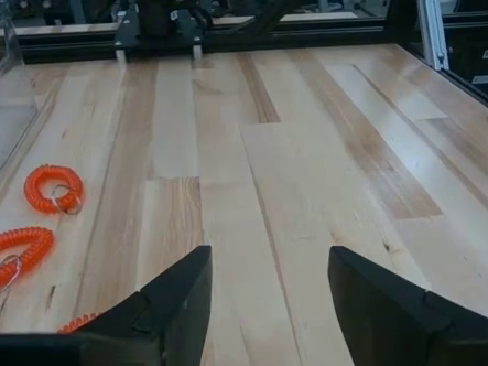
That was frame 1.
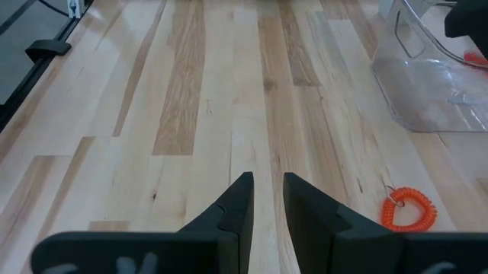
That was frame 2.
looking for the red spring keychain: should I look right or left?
right
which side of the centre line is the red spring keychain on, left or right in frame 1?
left
